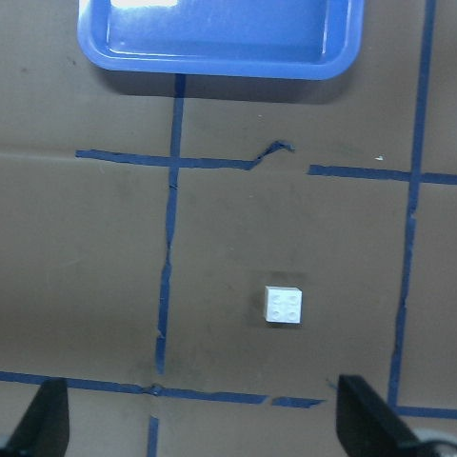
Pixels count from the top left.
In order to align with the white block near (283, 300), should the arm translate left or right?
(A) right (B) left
(A) right
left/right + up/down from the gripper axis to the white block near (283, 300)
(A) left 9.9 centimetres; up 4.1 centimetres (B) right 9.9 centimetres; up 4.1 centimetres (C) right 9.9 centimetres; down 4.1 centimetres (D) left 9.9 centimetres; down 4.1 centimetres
(C) right 9.9 centimetres; down 4.1 centimetres
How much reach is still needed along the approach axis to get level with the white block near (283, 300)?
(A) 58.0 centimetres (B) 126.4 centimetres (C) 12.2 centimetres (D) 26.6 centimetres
(D) 26.6 centimetres
